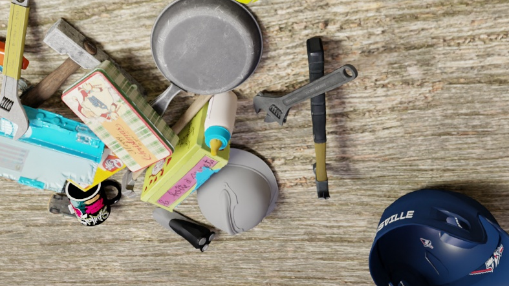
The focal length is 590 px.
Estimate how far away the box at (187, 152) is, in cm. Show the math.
Opposite edges: (206, 120), (140, 196)
Physical size ≈ 19.7 cm
Size in the image = √((206 − 140)² + (196 − 120)²) = 101 px
Depth = focal length × physical size ÷ size in the image = 590 × 19.7 ÷ 101 = 115.1 cm
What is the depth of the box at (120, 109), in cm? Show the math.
Opposite edges: (83, 76), (162, 159)
Physical size ≈ 20.5 cm
Size in the image = √((162 − 83)² + (159 − 76)²) = 115 px
Depth = focal length × physical size ÷ size in the image = 590 × 20.5 ÷ 115 = 105.2 cm
